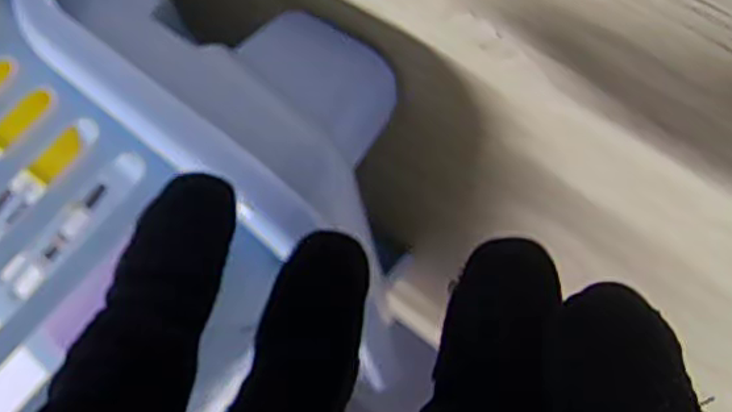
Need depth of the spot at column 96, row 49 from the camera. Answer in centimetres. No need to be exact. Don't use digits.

Twenty centimetres

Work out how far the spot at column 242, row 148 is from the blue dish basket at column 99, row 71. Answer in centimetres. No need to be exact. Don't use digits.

Five centimetres

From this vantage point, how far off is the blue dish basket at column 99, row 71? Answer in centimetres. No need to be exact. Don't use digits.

Twenty centimetres

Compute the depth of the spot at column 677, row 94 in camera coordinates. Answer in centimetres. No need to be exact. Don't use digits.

Sixteen centimetres

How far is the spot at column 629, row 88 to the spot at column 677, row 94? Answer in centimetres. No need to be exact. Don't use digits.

One centimetre

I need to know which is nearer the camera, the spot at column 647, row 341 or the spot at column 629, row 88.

The spot at column 647, row 341

